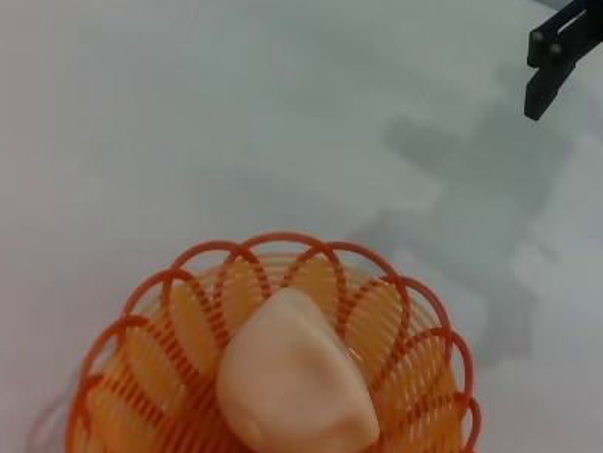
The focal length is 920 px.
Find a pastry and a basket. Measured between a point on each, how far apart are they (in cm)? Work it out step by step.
Pastry: at (293, 383), depth ≈ 31.6 cm
Basket: at (142, 359), depth ≈ 32.7 cm
Offset across the image ≈ 5.4 cm
Depth offset = 32.7 - 31.6 = 1.1 cm
Distance = sqrt(offset across the image^2 + depth offset^2) = sqrt(5.4^2 + 1.1^2) = 5.5 cm
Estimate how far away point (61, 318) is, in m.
0.380
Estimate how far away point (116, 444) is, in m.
0.306
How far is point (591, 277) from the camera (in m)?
0.528
